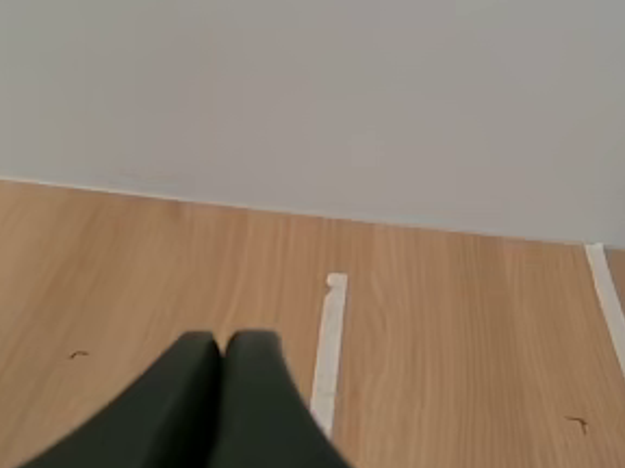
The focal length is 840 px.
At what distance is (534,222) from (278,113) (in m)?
0.180

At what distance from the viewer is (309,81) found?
50.2cm

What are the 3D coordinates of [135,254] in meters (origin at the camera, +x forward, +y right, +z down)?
(0.511, -0.106, 0.011)

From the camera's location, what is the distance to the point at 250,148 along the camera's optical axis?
535 millimetres

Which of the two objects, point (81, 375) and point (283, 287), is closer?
point (81, 375)

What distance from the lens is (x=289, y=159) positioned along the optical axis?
53.6 centimetres

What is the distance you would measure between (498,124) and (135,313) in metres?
0.239

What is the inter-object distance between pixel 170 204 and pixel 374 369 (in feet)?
0.617

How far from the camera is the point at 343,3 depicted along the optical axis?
1.546 feet

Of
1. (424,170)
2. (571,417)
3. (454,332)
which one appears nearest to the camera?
(571,417)

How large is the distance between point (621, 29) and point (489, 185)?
0.126 meters

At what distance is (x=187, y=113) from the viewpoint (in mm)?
524

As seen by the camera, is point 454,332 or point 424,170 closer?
point 454,332

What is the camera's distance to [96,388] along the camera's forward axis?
425 mm

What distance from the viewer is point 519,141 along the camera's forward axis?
0.512 meters

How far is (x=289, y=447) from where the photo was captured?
0.086 meters

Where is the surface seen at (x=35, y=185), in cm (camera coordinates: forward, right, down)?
(56.4, -18.5, -3.3)

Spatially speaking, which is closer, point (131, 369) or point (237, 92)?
point (131, 369)

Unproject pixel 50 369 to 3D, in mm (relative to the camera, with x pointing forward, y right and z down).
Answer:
(434, -131, 67)

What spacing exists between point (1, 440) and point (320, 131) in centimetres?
25.0

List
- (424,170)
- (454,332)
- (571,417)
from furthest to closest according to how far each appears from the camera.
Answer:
(424,170), (454,332), (571,417)

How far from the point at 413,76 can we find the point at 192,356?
1.341 ft

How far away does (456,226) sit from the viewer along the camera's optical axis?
553 millimetres
